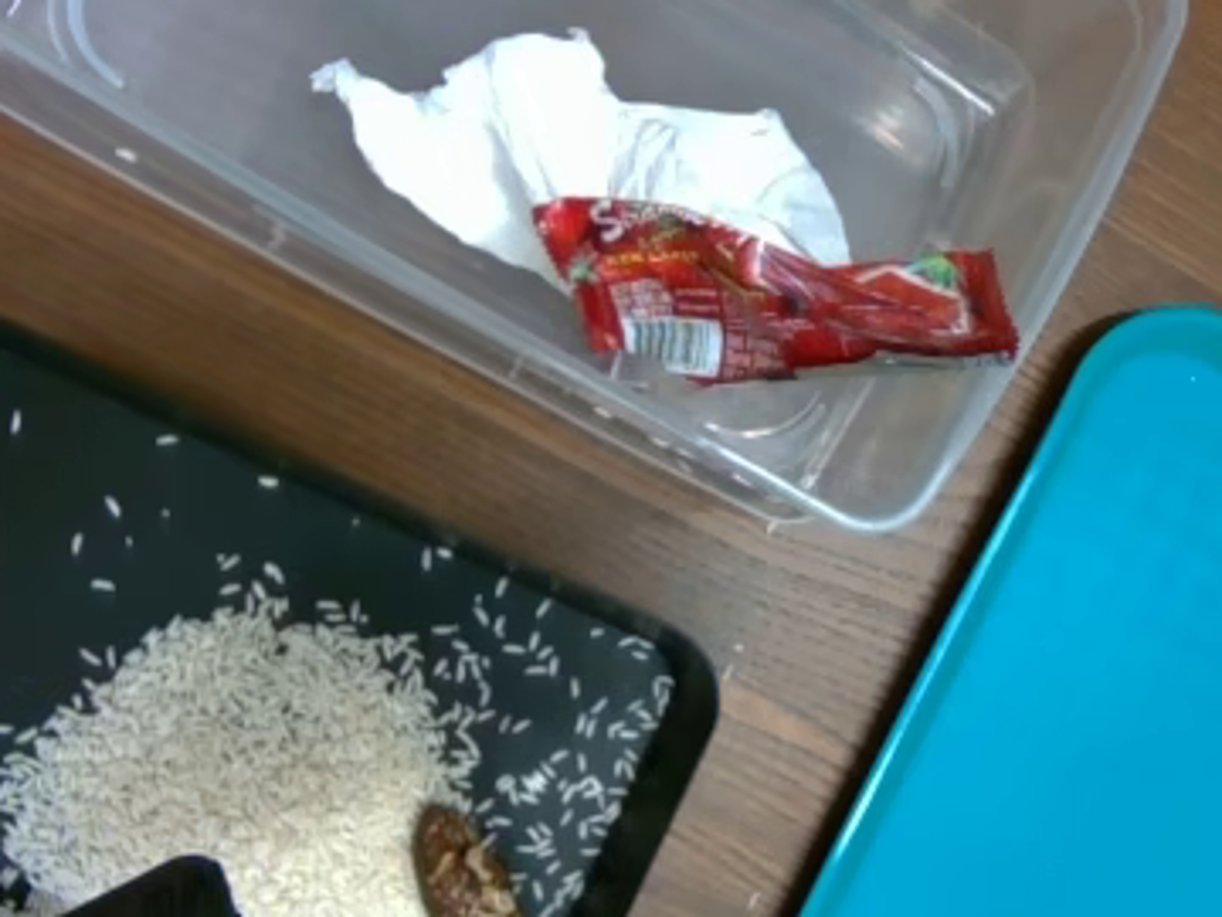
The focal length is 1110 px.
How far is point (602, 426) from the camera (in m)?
0.370
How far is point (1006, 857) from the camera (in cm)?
39.7
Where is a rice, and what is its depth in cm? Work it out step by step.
Pixel: (249, 748)
Edges: (42, 734), (411, 869)
Apparent span = sqrt((411 - 42)**2 + (869 - 734)**2) = 393 px
True span ~ 12.0 cm
Depth = focal length * true span / apparent span = 1110 * 12.0 / 393 = 33.9 cm
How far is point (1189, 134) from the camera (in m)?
0.414
